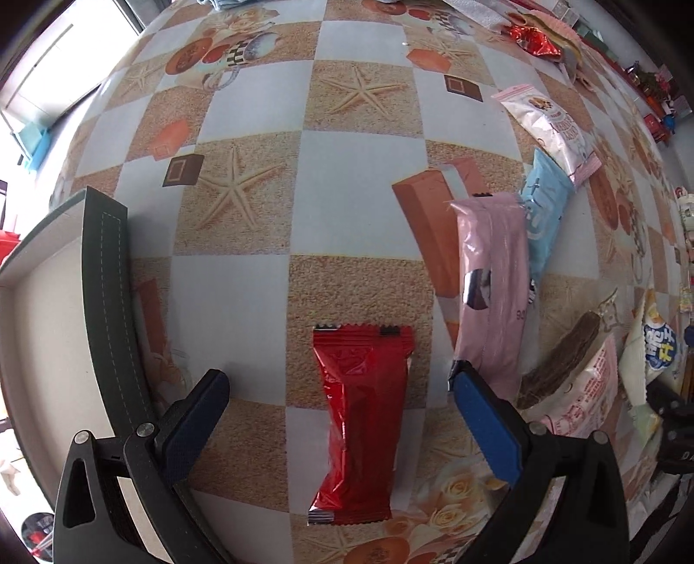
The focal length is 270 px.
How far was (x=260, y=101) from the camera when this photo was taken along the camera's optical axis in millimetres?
98

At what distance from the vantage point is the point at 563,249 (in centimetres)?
9.4

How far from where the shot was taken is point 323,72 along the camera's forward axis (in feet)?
0.32

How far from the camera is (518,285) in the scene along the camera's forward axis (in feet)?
0.30

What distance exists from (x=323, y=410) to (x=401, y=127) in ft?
0.39

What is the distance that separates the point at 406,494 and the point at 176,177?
174mm

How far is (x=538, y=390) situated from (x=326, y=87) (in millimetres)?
174

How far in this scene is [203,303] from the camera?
93 mm

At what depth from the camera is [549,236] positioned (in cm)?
9.4

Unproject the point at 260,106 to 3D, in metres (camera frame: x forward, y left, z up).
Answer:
(0.097, 0.038, 0.089)

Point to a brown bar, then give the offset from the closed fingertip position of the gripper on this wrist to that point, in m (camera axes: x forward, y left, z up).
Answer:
(560, 360), offset (-0.037, -0.106, 0.003)

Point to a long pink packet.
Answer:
[492,286]

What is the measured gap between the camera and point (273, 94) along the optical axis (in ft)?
0.32

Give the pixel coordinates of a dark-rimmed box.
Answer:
(109, 304)

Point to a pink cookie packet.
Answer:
(586, 391)

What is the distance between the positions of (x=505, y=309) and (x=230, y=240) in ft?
0.36

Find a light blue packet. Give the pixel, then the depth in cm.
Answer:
(542, 217), 9.4 cm

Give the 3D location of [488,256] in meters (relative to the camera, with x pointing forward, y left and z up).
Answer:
(0.089, -0.056, 0.015)

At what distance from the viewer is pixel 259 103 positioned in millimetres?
98

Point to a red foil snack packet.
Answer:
[360, 425]
